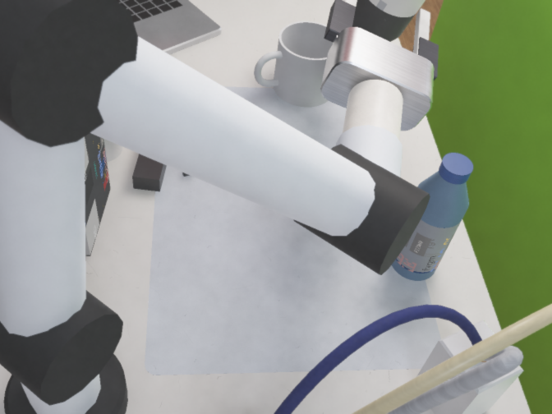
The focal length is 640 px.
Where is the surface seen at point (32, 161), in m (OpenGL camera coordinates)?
(-0.128, 0.024, -0.334)

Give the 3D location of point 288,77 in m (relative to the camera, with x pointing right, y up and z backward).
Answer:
(0.017, 0.176, -0.862)

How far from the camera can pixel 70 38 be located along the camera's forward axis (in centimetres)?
28.6

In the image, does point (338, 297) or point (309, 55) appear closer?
point (338, 297)

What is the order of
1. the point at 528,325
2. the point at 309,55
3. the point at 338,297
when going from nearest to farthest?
the point at 528,325 < the point at 338,297 < the point at 309,55

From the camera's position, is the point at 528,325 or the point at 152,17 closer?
the point at 528,325

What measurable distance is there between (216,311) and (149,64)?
373 millimetres

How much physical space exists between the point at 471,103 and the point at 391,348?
871 mm

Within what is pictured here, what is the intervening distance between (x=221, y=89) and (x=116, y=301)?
0.346 meters

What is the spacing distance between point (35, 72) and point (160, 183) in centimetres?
48.0

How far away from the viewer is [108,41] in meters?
0.308

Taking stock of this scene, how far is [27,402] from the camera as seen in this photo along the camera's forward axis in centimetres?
54.7

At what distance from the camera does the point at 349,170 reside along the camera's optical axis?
1.565 ft

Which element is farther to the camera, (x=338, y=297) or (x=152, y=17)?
(x=152, y=17)

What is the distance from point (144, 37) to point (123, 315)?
1.517 feet

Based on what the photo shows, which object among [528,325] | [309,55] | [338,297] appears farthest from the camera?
[309,55]

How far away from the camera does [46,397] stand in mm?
445

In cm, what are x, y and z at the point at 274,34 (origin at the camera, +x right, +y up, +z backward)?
(-0.2, 27.1, -99.6)

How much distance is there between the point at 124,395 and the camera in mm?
564

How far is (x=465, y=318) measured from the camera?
48.8 cm

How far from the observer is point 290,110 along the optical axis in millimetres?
882

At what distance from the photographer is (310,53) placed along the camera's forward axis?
0.922 meters

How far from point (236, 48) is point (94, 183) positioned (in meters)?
0.386
